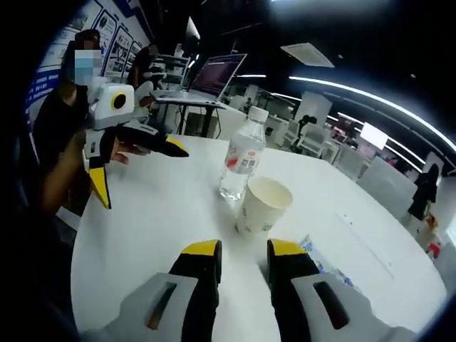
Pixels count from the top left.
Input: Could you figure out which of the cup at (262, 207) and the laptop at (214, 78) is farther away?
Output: the laptop
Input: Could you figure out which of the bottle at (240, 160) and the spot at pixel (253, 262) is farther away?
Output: the bottle at (240, 160)
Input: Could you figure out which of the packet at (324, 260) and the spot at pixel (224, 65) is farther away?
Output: the spot at pixel (224, 65)
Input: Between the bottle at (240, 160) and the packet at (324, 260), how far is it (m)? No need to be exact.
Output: about 0.23 metres
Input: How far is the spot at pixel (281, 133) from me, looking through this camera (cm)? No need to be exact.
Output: about 385 centimetres
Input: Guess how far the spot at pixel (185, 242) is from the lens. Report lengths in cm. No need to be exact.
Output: about 18 centimetres
